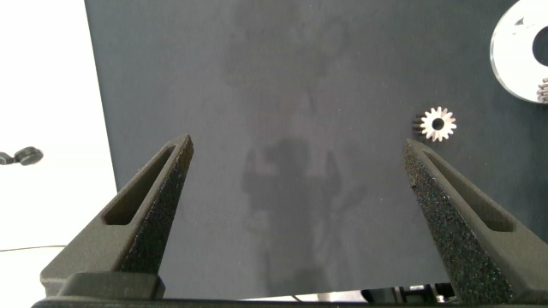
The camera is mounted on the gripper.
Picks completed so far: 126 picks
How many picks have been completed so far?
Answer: So far, 126 picks have been completed.
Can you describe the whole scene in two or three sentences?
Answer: Two dark gripper jaws reach in from the lower left and lower right over a dark grey surface with a faint shadow on it. A small metal gear lies near the right jaw, and part of a white disc with a hole shows at the upper right. A white area along the left side holds a small black object and a thin dark wire.
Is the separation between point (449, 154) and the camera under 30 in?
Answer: Yes
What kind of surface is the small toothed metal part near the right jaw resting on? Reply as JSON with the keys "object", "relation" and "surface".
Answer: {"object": "small metal gear", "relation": "on", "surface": "dark grey surface"}
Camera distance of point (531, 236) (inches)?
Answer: 3.0
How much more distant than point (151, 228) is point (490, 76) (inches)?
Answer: 10.7
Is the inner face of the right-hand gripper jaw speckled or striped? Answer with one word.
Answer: Speckled
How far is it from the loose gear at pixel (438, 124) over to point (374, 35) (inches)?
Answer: 5.5
